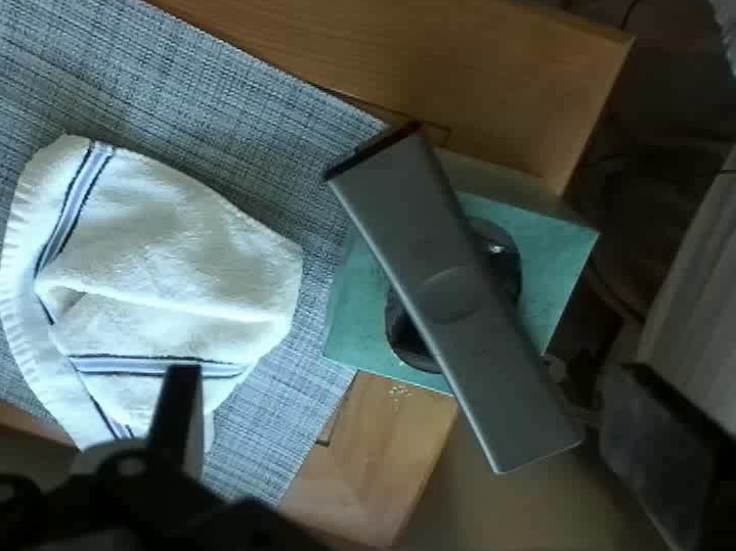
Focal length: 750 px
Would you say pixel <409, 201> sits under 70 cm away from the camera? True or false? True.
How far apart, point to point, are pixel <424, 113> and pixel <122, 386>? 30.2 cm.
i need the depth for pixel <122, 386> 56.2 cm.
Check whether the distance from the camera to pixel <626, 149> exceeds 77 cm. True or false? True.
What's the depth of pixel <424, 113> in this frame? 49.9 cm.
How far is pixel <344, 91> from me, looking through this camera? 49.5 cm.
